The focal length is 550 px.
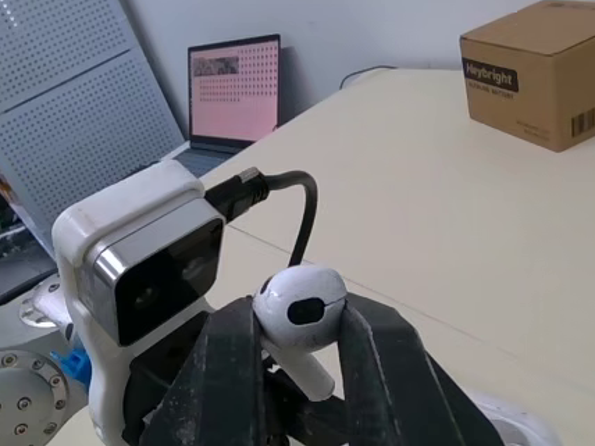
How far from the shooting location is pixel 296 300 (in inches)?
3.70

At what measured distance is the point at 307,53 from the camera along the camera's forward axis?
0.933m

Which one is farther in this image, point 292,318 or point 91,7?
point 91,7

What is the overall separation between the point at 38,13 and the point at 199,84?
1.364 ft

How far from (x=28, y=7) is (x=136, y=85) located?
28.8cm

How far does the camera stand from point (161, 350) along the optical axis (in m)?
0.186

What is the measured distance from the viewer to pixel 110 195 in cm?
15.7

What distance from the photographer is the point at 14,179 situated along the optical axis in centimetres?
127.4

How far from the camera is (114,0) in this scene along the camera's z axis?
1.251 m

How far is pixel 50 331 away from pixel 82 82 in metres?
1.204

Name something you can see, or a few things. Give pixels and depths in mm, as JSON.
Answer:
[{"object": "earbud", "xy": [300, 302], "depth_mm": 94}]

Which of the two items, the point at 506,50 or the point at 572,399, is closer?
the point at 572,399

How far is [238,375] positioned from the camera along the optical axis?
7.1cm

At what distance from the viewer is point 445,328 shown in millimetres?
364

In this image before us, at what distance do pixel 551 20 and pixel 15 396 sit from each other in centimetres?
52.0

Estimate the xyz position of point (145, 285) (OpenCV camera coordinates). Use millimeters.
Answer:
(-44, 18, 154)

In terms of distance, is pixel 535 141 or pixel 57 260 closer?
pixel 57 260

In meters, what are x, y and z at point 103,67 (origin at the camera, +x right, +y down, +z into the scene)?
(-0.464, -0.372, 1.286)
